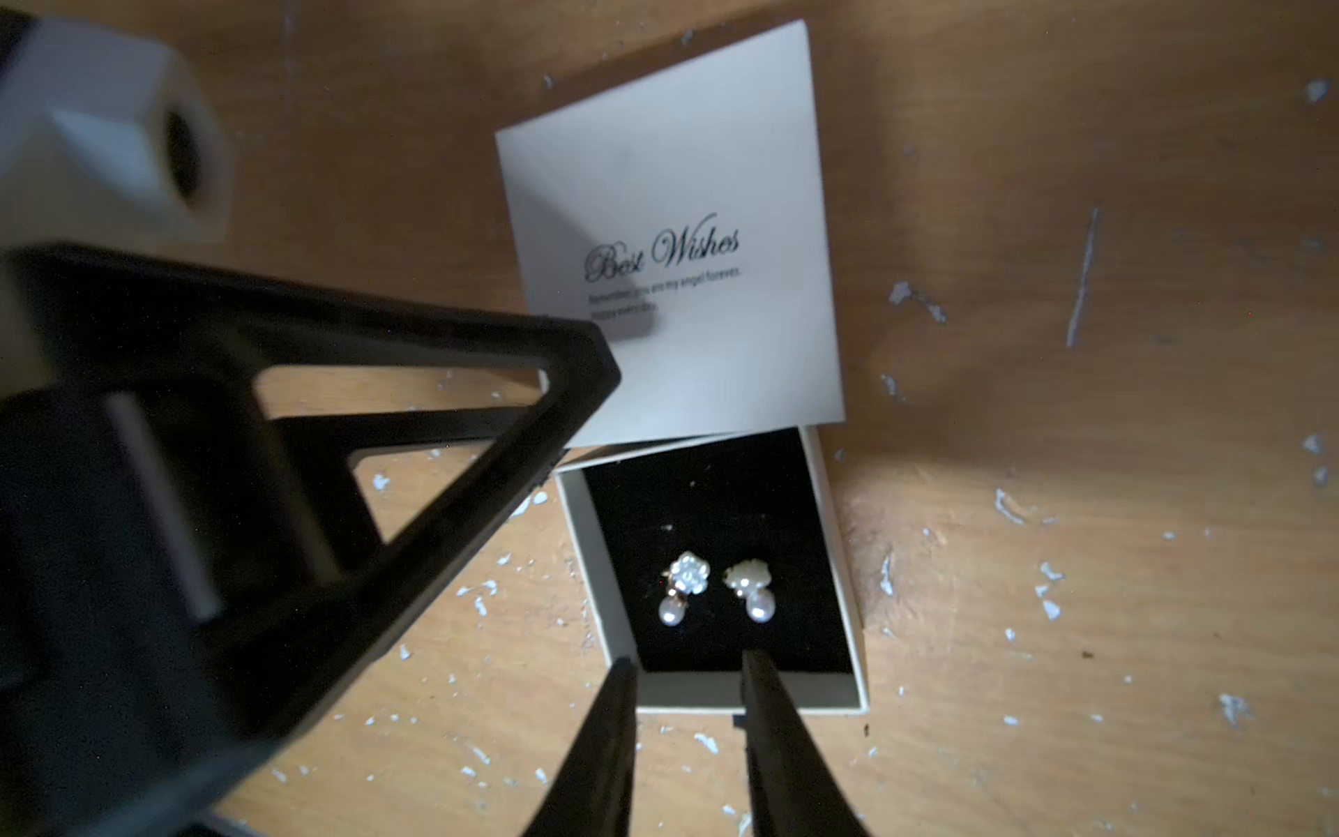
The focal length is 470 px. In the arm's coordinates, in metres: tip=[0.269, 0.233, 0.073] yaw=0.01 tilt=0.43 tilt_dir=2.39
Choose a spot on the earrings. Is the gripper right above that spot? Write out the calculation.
Earrings: pixel (686, 572)
Where the gripper would land: (727, 570)
Error right in the image ~ -0.013 m
Error up in the image ~ -0.004 m
Image right, in the arm's axes = (cos(yaw), sin(yaw)) = (cos(0.01), sin(0.01)) = (1.000, 0.010)
Image up, in the arm's axes = (-sin(yaw), cos(yaw)) = (-0.010, 1.000)
Move = error right * image right + error up * image up = -0.013 * (1.000, 0.010) + (-0.004) * (-0.010, 1.000) = (-0.013, -0.004) m
New position = tip + move = (0.269, 0.233) + (-0.013, -0.004) = (0.256, 0.229) m
Distance to move = sqrt((-0.013)**2 + (-0.004)**2) = 0.014 m
Lined up (within 0.02 m)? 0.014 < 0.02, so yes
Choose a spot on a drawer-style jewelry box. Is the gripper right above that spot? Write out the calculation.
Drawer-style jewelry box: pixel (712, 510)
Where the gripper would land: (727, 570)
Error right in the image ~ -0.006 m
Error up in the image ~ 0.016 m
Image right, in the arm's axes = (cos(yaw), sin(yaw)) = (cos(0.01), sin(0.01)) = (1.000, 0.010)
Image up, in the arm's axes = (-sin(yaw), cos(yaw)) = (-0.010, 1.000)
Move = error right * image right + error up * image up = -0.006 * (1.000, 0.010) + 0.016 * (-0.010, 1.000) = (-0.006, 0.016) m
New position = tip + move = (0.269, 0.233) + (-0.006, 0.016) = (0.263, 0.249) m
Distance to move = sqrt((-0.006)**2 + 0.016**2) = 0.017 m
Lined up (within 0.02 m)? 0.017 < 0.02, so yes
